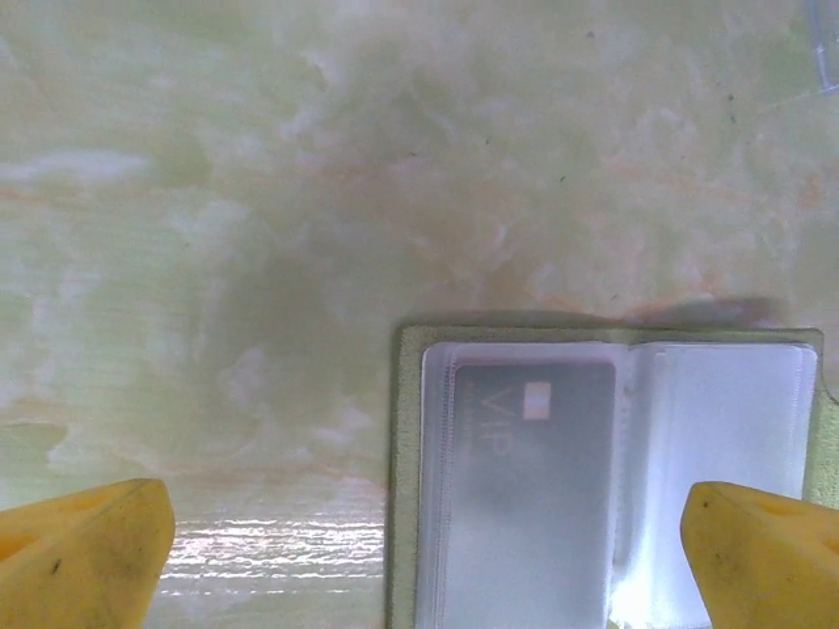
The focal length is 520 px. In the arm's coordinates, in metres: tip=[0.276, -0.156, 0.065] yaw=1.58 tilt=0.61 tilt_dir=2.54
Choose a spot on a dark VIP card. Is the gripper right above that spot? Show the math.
Dark VIP card: pixel (528, 562)
Going straight down, the gripper lands at: (355, 414)
Error right in the image ≈ 0.053 m
Error up in the image ≈ -0.046 m
Image right, in the arm's axes = (cos(yaw), sin(yaw)) = (cos(1.58), sin(1.58)) = (-0.009, 1.000)
Image up, in the arm's axes = (-sin(yaw), cos(yaw)) = (-1.000, -0.009)
Move = error right * image right + error up * image up = 0.053 * (-0.009, 1.000) + (-0.046) * (-1.000, -0.009) = (0.046, 0.053) m
Goal = tip + move = (0.276, -0.156) + (0.046, 0.053) = (0.322, -0.103) m
Distance to move = sqrt(0.046^2 + 0.053^2) = 0.070 m
Lined up (within 0.02 m)? 0.070 >= 0.02, so no
